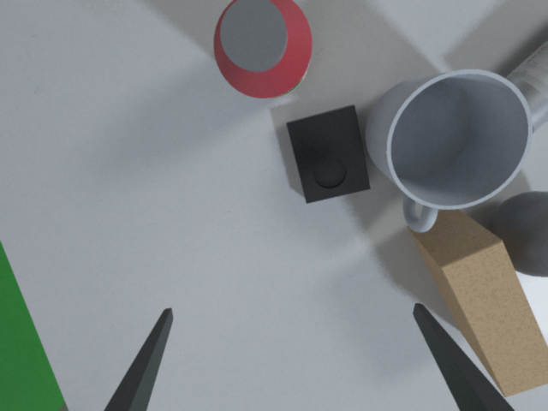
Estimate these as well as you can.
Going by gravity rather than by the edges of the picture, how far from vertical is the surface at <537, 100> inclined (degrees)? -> 81
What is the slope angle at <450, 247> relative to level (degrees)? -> 90
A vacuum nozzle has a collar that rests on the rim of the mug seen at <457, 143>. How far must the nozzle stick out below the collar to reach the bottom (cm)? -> 7.0
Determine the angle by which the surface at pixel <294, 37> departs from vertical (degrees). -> 31
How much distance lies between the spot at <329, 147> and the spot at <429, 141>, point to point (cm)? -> 8.2
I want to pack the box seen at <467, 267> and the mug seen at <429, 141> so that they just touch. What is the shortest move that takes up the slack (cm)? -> 1.5
